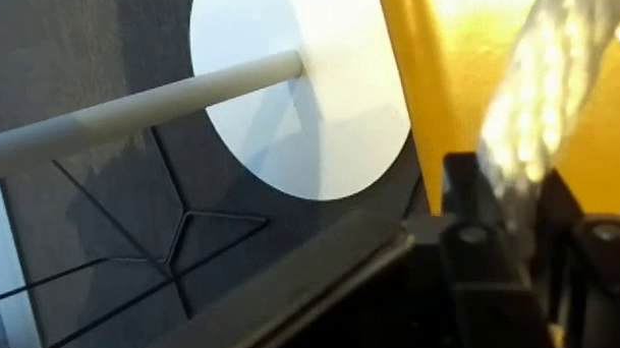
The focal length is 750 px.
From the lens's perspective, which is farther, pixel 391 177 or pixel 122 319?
pixel 122 319

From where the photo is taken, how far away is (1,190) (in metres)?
2.51

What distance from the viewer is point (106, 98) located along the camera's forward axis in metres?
2.03

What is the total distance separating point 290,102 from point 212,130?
0.28m

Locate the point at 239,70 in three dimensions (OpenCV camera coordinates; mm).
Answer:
(-130, -195, 1410)

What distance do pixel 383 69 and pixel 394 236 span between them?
1.30 metres

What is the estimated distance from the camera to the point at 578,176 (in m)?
0.46

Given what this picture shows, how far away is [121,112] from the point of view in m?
1.21

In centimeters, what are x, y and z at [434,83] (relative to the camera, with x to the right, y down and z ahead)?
(8.5, -6.1, 49.9)

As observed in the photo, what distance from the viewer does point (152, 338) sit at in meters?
2.19

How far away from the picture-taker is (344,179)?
154.9cm

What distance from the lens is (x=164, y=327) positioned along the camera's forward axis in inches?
83.94

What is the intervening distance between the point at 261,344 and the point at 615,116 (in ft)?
1.25

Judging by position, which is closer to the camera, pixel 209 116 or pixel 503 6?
pixel 503 6

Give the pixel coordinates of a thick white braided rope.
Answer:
(568, 27)

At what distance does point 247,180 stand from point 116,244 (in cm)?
61.0

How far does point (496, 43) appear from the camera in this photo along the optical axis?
0.46m

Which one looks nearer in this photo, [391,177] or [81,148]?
[81,148]
